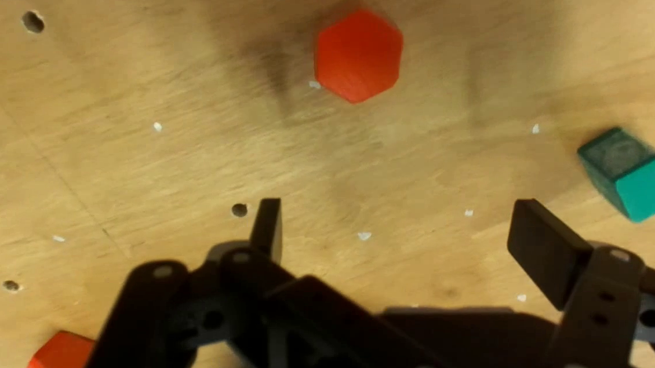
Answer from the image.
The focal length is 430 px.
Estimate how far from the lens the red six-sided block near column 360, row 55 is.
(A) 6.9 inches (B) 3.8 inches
A
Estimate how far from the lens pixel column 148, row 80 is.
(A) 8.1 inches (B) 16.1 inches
A
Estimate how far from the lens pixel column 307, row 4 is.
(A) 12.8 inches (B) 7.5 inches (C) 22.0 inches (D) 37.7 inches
B
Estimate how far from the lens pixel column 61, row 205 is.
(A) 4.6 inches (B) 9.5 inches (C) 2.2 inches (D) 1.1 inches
B
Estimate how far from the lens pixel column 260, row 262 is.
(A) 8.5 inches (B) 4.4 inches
B
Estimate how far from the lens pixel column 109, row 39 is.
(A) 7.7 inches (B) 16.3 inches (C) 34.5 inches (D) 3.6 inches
A
